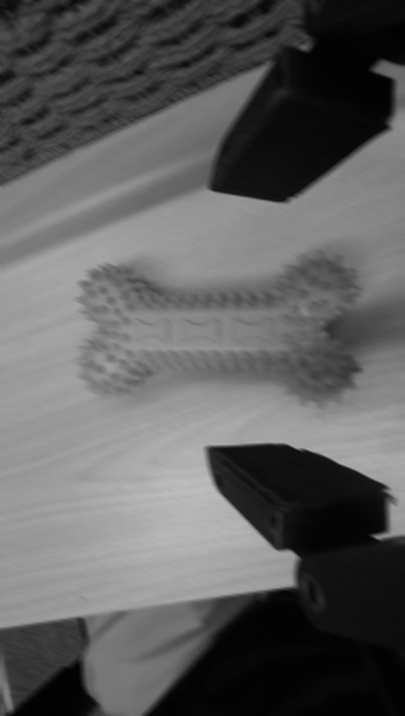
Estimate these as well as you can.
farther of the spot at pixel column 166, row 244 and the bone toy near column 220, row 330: spot at pixel column 166, row 244
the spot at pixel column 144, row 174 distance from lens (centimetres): 18
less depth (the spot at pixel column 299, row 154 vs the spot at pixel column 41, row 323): spot at pixel column 299, row 154
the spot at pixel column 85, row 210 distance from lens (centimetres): 19
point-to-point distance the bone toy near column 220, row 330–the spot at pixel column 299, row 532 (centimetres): 9
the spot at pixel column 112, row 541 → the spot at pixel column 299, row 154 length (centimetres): 19
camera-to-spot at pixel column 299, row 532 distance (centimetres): 7
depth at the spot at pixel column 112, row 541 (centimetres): 19
